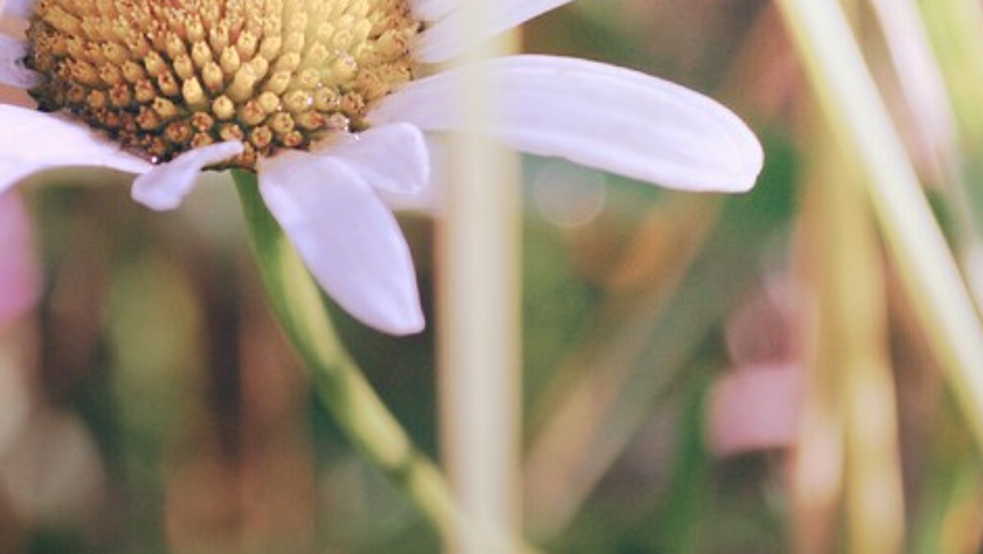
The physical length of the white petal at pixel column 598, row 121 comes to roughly 0.6 inches.
